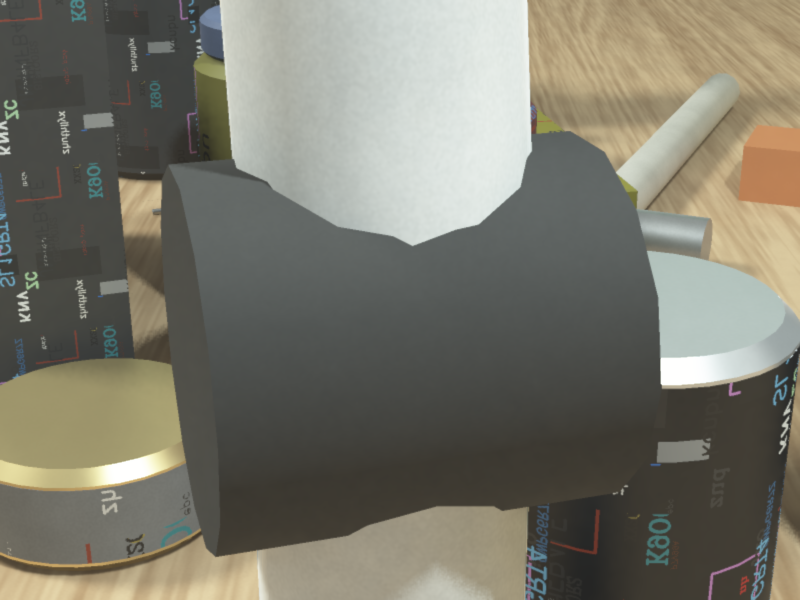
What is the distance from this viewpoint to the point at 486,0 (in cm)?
17.5

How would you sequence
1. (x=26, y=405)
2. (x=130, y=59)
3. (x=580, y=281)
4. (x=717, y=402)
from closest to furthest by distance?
(x=580, y=281)
(x=717, y=402)
(x=26, y=405)
(x=130, y=59)

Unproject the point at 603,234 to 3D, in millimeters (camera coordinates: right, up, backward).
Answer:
(28, 9, -182)

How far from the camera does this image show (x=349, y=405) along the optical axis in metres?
0.17

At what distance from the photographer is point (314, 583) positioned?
0.642 ft

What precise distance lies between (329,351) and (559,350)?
32 millimetres

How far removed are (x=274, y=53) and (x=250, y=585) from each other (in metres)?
0.25

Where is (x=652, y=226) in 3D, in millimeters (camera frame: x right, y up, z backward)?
(118, 34, -616)

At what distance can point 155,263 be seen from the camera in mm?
639

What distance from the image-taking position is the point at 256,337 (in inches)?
6.58

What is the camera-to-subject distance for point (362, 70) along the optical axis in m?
0.17

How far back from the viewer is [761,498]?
11.54 inches

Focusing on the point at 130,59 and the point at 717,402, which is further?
the point at 130,59

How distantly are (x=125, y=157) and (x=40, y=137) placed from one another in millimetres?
328

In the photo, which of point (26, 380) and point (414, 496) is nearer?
point (414, 496)

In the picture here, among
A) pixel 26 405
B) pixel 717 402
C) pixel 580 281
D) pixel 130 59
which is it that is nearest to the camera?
pixel 580 281

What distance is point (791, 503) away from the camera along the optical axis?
1.411 feet

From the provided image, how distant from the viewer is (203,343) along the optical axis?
170mm

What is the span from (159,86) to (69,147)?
311mm

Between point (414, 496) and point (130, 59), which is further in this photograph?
point (130, 59)

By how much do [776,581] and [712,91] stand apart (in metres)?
0.52

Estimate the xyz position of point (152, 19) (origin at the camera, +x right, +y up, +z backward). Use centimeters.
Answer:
(-13.6, 15.5, -72.5)
